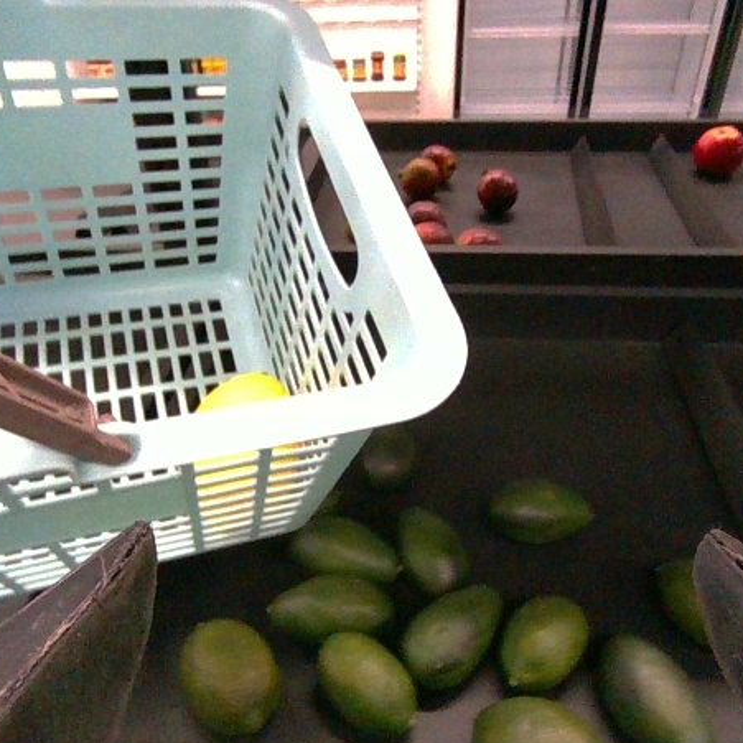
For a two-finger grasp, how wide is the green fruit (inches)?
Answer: 1.9
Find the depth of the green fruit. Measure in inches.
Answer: 15.8
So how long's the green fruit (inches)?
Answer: 2.9
